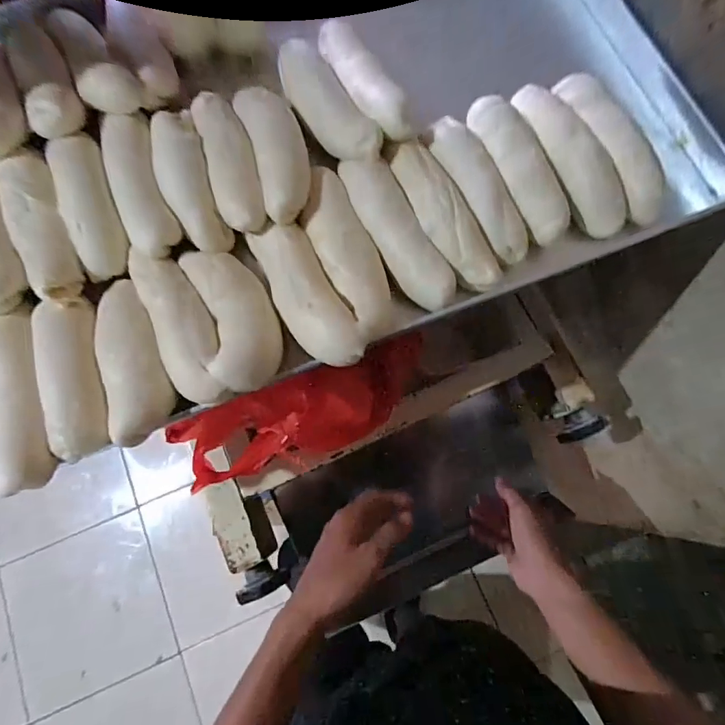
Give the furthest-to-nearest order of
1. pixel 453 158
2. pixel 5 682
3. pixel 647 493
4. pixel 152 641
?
pixel 5 682 > pixel 152 641 > pixel 647 493 > pixel 453 158

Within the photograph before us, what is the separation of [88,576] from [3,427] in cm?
114.0

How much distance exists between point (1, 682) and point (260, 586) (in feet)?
4.893

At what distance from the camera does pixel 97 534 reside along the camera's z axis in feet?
3.992

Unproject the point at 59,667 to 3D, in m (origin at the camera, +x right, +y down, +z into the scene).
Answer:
(-0.774, 0.779, 1.122)

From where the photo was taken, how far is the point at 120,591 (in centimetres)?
118.0

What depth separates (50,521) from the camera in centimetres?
121.6

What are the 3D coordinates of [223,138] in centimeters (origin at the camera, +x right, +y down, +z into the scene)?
(-12.1, -19.4, 38.1)

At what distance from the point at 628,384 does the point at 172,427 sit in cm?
61.9

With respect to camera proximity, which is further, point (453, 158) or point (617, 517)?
point (617, 517)

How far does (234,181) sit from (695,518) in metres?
0.715

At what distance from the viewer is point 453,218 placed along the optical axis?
0.356 metres

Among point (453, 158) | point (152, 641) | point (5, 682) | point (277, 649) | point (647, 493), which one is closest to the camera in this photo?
point (277, 649)

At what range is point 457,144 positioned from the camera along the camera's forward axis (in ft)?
1.265

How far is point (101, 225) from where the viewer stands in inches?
14.26

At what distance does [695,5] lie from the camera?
0.376 metres

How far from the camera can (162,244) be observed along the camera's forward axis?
358 mm

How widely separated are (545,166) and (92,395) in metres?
0.405

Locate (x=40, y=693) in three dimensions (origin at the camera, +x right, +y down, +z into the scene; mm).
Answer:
(-811, 834, 1106)

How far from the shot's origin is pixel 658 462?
0.647 metres

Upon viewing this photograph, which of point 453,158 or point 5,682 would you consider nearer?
point 453,158

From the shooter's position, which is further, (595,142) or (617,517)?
(617,517)

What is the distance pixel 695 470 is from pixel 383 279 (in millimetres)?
520
